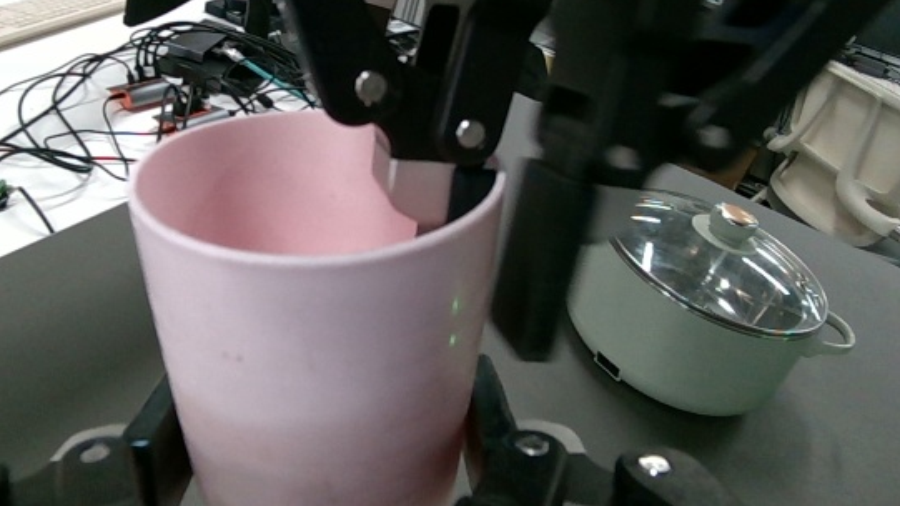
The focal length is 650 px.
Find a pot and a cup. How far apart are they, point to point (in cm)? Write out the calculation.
Pot: pixel (702, 312), depth: about 60.9 cm
Cup: pixel (318, 312), depth: about 8.9 cm
Difference across the image: about 34.0 cm
Depth difference = 60.9 - 8.9 = 52.0 cm
Straight-line distance = sqrt(difference across the image^2 + depth difference^2) = sqrt(34.0^2 + 52.0^2) = 62.1 cm
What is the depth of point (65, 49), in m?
1.062
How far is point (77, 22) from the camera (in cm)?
115.1
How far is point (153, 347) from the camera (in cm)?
59.9
